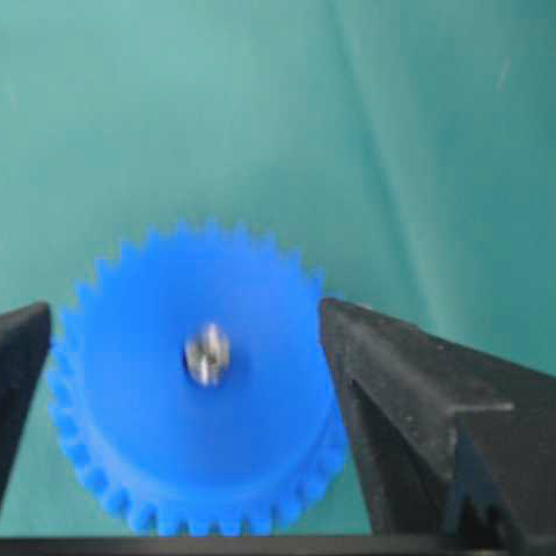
Along the camera's viewing axis, the shaft at pixel column 207, row 353 is 20 centimetres out.
